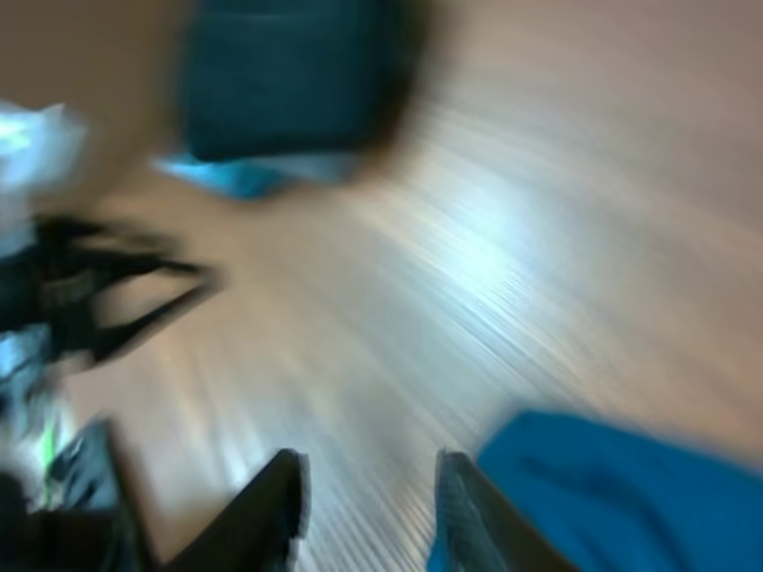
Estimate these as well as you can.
From the wrist camera, does the blue cloth @ <639, 506> show up left or right of the gripper?
Answer: Right.
wrist camera vertical offset from the gripper axis to the blue cloth @ <639, 506>
[centimetres]
Answer: Down by 16.5 cm.
Checking: how far is the blue cloth @ <639, 506> from my camera right now, in centimetres?
Answer: 29.1 cm.
